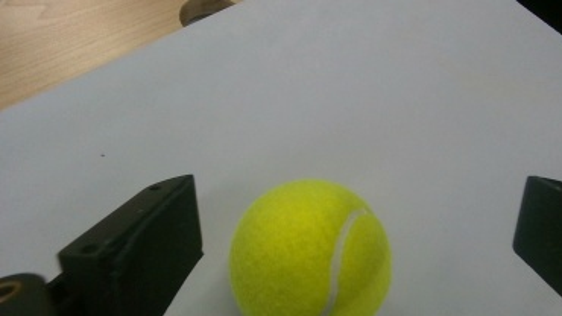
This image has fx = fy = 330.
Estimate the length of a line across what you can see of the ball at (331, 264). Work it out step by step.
True span ≈ 5.9 cm
Edge pixels: (230, 264), (391, 264)
Apparent span = 391 - 230 = 161 px
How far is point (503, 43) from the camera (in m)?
0.28
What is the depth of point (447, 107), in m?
0.24
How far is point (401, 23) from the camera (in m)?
0.27
